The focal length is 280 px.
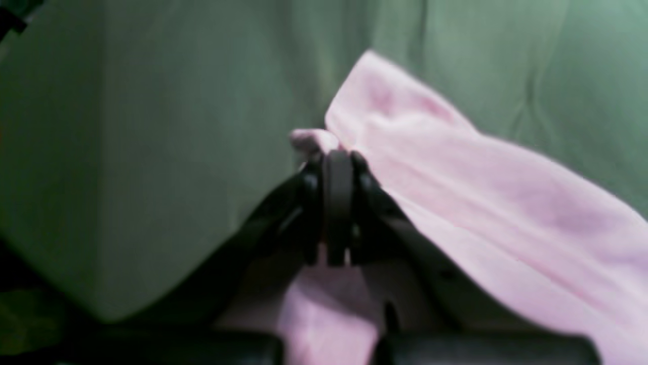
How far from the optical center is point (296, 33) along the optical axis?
19.2 centimetres

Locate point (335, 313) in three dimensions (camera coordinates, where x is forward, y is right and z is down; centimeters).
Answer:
(15.5, 0.4, 7.2)

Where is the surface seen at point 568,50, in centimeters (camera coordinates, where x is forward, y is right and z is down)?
(19.6, 17.3, -9.7)

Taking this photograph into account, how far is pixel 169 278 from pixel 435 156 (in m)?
0.171

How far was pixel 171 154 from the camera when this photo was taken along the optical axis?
17.2 cm

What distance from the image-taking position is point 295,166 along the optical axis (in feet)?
0.567

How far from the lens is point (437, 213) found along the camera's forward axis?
16.2 centimetres

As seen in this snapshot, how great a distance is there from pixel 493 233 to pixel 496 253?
1.2cm

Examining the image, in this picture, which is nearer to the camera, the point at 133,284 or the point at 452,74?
the point at 133,284

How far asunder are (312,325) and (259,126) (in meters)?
0.124

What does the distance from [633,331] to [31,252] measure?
1.141 ft

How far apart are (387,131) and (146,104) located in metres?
0.156

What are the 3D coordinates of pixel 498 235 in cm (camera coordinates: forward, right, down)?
(16.0, 9.9, 3.0)

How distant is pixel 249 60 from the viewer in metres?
0.187

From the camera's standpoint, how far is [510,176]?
16.5cm

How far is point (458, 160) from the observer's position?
0.546ft

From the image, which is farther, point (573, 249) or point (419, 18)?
point (419, 18)

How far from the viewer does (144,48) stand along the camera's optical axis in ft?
0.603

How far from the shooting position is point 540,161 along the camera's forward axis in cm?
16.8

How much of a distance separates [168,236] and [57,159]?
8.7 cm
